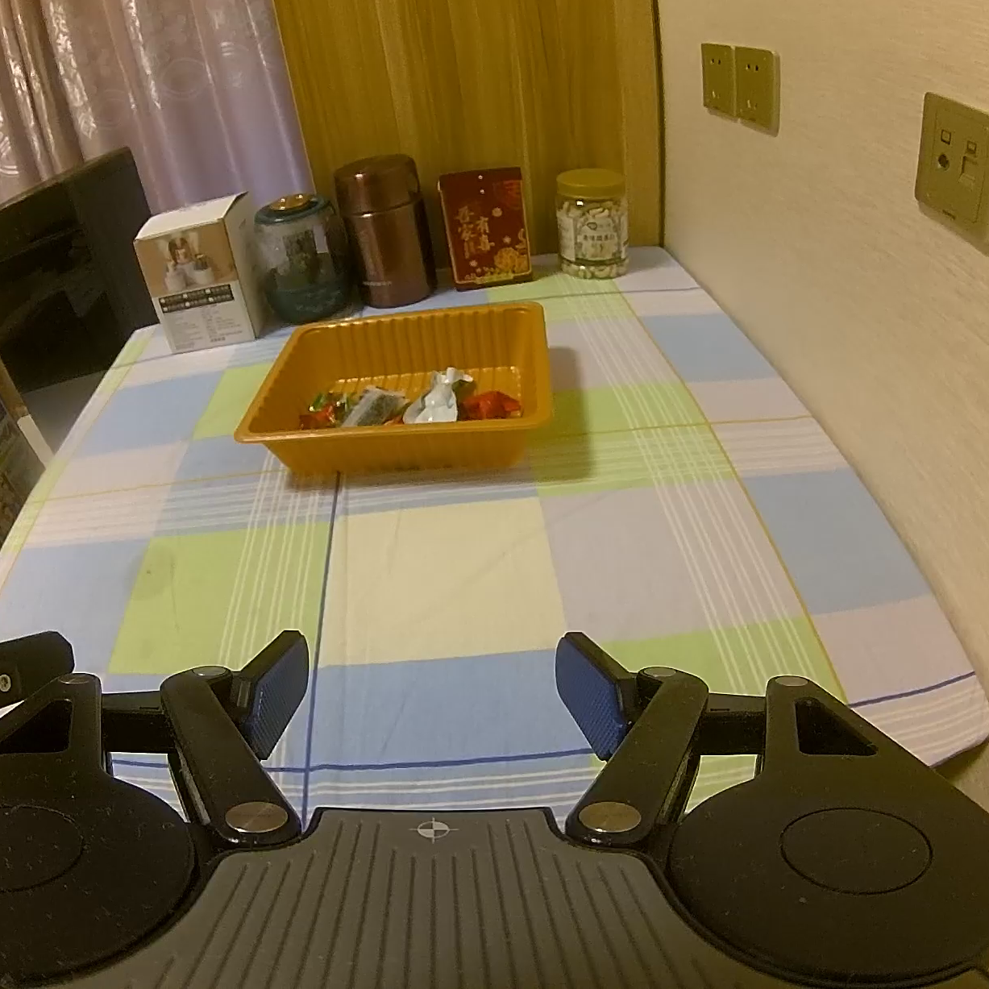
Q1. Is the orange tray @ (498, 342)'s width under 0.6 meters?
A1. yes

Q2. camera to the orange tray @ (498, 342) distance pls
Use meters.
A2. 0.624 meters

